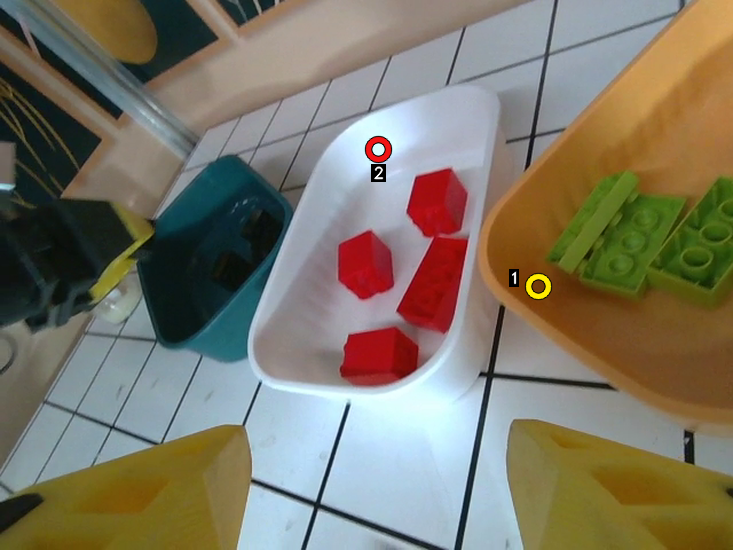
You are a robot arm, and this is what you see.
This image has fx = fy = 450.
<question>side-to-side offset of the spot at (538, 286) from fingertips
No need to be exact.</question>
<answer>right: 10 cm</answer>
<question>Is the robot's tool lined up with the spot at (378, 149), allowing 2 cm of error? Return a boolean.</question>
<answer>true</answer>
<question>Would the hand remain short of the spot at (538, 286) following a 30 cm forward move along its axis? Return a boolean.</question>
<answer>false</answer>
